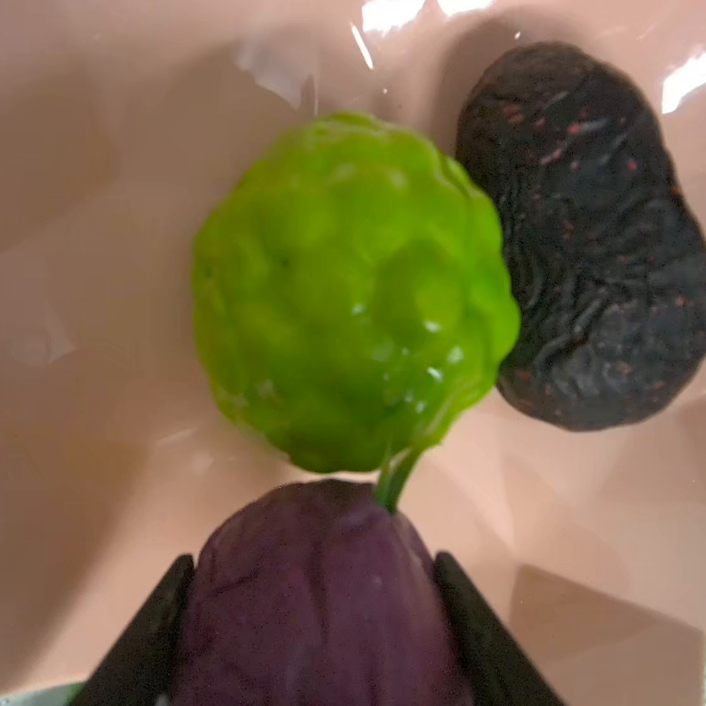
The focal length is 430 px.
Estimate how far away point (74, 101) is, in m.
0.089
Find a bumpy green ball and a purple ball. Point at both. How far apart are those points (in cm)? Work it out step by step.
Bumpy green ball: pixel (359, 310), depth ≈ 6.9 cm
Purple ball: pixel (316, 626), depth ≈ 6.3 cm
Difference in the image plane ≈ 4.4 cm
Depth difference = 6.9 - 6.3 = 0.6 cm
Distance = √(difference in the image plane² + depth difference²) = √(4.4² + 0.6²) = 4.4 cm
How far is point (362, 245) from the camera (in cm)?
6.6
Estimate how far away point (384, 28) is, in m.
0.109
